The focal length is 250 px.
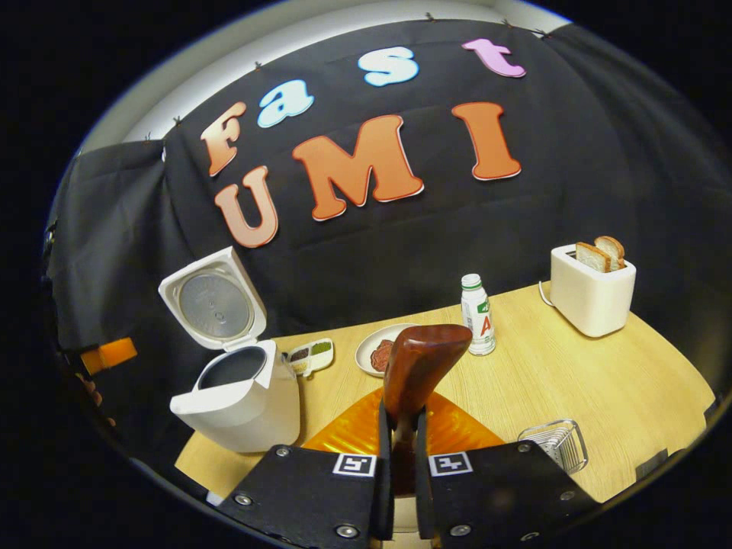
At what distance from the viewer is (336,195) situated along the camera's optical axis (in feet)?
2.37

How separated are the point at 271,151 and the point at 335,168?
0.836 ft

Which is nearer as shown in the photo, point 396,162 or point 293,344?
point 396,162

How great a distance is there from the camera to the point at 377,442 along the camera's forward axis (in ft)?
0.26

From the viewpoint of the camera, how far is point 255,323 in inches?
20.80

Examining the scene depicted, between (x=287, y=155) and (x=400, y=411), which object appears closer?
(x=400, y=411)

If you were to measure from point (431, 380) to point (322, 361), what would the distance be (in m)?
0.61

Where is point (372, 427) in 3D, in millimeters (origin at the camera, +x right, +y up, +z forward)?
(0, -78, 90)

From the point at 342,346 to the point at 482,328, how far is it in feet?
1.42

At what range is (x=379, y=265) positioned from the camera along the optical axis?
2.612 feet

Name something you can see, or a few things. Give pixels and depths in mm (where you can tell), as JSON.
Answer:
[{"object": "dark brown wooden spoon", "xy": [419, 364], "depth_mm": 78}, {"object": "pale wooden counter", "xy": [595, 381]}, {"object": "white rice cooker", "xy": [237, 404], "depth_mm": 269}]

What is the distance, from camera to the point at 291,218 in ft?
2.58

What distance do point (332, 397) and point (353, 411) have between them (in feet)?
1.47

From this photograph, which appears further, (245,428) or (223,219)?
(223,219)

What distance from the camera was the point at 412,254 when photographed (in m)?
0.75

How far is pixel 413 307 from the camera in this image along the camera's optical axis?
2.730 ft

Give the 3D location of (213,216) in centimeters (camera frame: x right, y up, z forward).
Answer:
(-64.4, 26.9, 84.3)

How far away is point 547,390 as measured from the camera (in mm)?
279
